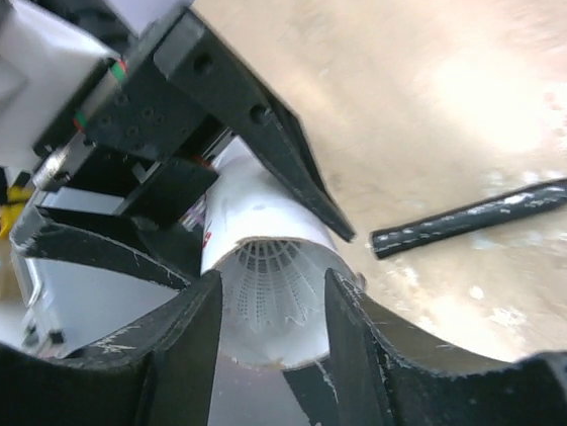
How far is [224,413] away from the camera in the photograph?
492 millimetres

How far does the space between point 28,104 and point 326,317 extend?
0.129 metres

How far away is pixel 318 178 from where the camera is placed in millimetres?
210

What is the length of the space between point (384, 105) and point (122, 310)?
49.6 centimetres

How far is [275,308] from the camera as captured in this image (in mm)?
189

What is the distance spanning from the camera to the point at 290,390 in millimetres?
443

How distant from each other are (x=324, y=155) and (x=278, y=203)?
302 mm

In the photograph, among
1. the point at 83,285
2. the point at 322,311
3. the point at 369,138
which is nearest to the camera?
the point at 322,311

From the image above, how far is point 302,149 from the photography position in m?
0.211

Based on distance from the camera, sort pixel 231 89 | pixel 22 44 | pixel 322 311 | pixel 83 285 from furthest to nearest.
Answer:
pixel 83 285
pixel 322 311
pixel 231 89
pixel 22 44

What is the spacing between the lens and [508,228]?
349 mm

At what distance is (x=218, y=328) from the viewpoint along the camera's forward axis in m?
0.138

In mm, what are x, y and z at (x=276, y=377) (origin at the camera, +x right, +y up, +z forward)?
(-8, -193, 456)

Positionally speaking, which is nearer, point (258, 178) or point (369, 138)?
point (258, 178)

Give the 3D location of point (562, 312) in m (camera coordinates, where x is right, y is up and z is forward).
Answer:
(0.226, -0.080, 0.320)

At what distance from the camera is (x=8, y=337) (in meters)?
2.061

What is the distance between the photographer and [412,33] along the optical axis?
16.63 inches

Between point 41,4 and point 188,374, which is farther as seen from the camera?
point 41,4

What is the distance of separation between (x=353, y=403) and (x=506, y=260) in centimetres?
30.8

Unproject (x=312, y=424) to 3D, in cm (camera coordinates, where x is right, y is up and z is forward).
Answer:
(3.2, -23.0, 42.3)

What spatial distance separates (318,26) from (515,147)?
271mm

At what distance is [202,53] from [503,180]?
31.4 cm

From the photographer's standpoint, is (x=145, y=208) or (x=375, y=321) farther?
(x=145, y=208)
